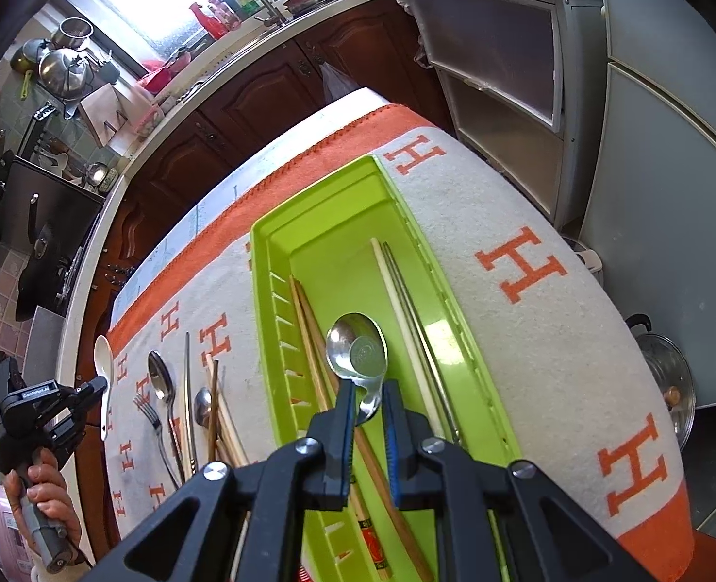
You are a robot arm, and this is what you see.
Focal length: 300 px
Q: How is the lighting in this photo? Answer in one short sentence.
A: Bright daylight comes through the window at the top left, and the table is clearly lit.
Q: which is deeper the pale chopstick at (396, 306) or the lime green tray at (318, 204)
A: the lime green tray
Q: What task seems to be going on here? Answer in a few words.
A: Sorting cutlery into a tray
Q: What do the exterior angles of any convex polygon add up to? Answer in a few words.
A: 360 degrees
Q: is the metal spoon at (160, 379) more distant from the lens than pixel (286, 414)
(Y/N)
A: Y
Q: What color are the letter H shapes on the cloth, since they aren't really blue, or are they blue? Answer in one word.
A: Orange
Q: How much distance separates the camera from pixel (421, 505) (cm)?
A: 6.2 cm
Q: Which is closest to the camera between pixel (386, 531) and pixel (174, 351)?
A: pixel (386, 531)
